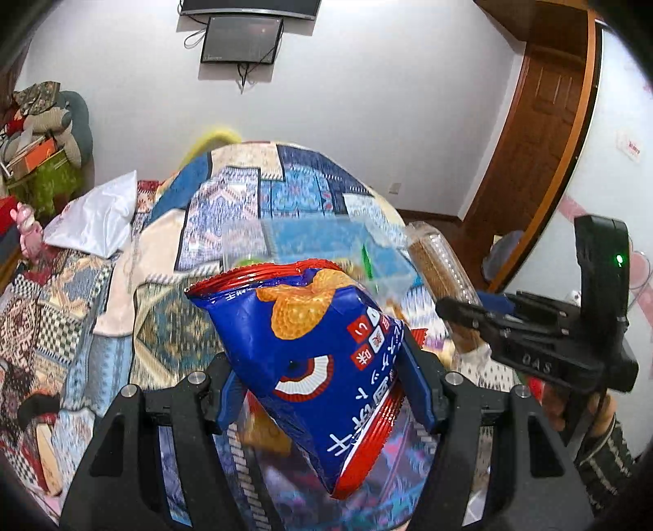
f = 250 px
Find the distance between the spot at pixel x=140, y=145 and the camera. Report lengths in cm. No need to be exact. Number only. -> 105
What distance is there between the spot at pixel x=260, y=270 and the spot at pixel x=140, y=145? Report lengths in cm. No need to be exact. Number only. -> 161
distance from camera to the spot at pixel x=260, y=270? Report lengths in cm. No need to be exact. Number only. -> 10
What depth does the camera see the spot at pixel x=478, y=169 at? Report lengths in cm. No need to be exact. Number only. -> 187
